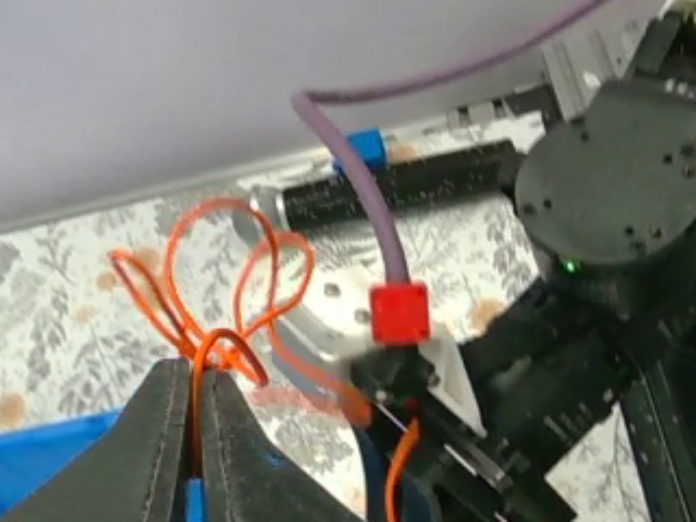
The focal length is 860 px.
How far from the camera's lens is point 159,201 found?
31.48 inches

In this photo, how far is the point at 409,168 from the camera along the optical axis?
70.7 cm

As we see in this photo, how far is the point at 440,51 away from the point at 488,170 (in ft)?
0.395

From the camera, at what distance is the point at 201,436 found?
0.111 meters

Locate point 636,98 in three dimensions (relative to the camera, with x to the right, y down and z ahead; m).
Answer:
(0.093, -0.053, 0.299)

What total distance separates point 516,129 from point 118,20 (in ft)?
1.123

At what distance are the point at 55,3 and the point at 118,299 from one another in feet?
0.842

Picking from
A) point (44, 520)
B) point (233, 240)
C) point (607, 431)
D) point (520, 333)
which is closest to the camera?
point (44, 520)

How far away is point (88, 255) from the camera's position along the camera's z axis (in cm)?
78.1

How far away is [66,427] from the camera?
1.773ft

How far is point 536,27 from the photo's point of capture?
73.7 cm

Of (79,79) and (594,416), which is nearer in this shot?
(594,416)

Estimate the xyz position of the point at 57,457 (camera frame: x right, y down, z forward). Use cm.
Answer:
(-19.9, 13.6, 56.1)

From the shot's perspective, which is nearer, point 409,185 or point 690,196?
point 690,196

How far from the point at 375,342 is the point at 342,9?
47.8cm

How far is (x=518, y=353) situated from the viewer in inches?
13.56

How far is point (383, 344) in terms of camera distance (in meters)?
0.286

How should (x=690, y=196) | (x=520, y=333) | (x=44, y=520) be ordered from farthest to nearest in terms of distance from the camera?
(x=520, y=333) > (x=690, y=196) > (x=44, y=520)

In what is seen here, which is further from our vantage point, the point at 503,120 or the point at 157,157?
the point at 157,157

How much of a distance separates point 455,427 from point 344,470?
300 mm

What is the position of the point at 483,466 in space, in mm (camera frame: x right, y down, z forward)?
(48, 75, 319)

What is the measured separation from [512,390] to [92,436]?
0.313 metres

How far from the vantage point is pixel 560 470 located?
576 mm
